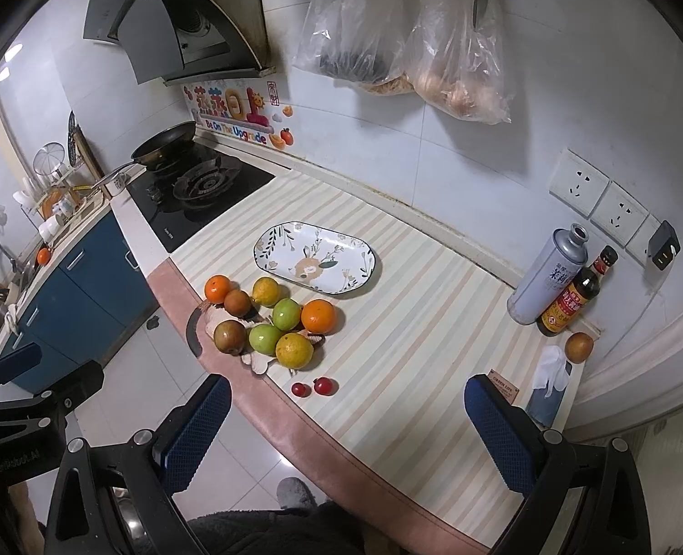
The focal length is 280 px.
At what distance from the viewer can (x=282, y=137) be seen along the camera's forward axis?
80.6 cm

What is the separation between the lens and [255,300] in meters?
0.533

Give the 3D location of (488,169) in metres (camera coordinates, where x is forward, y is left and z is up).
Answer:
(0.445, -0.270, 0.205)

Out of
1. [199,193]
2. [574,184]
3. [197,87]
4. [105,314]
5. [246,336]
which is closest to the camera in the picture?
[574,184]

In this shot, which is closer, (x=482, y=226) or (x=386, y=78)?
(x=386, y=78)

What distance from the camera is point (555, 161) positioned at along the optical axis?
0.331 m

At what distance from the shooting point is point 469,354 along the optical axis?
0.479 metres

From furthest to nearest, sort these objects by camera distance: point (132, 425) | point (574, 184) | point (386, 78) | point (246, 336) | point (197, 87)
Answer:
point (132, 425), point (197, 87), point (246, 336), point (386, 78), point (574, 184)

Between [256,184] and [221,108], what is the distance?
1.480 feet

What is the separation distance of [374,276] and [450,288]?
0.544 feet

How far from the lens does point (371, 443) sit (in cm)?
39.7

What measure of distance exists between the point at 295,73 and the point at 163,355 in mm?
1509

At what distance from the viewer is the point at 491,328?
19.88 inches

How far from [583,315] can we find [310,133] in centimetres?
83.3

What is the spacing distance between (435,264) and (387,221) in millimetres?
170

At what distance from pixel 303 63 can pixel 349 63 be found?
86 mm

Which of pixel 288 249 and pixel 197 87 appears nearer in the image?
pixel 288 249

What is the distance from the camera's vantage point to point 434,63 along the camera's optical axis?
0.282 m

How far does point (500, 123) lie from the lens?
364 mm

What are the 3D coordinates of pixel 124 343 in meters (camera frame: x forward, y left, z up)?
(1.354, 1.382, -0.387)

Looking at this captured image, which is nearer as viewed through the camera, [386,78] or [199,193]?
[386,78]

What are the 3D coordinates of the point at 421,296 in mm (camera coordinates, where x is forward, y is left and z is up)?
(560, -164, -39)

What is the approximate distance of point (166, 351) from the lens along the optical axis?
4.397ft
